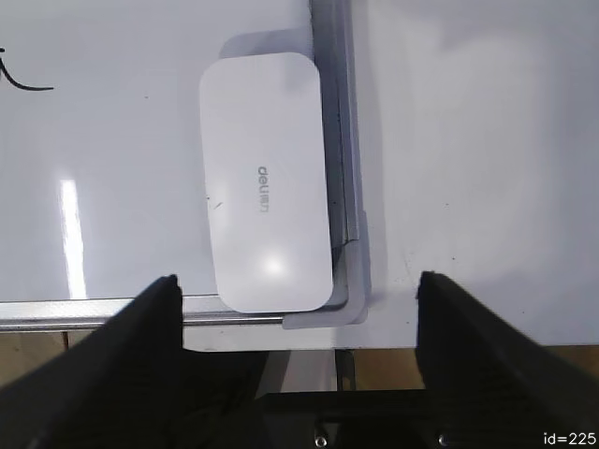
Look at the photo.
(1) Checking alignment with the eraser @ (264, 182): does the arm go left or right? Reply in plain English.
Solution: To line up with the eraser @ (264, 182), the gripper must shift left.
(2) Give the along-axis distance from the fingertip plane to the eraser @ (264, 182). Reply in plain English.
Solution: Depth-wise, along the approach, the eraser @ (264, 182) lies in front of the fingers by 0.109 meters.
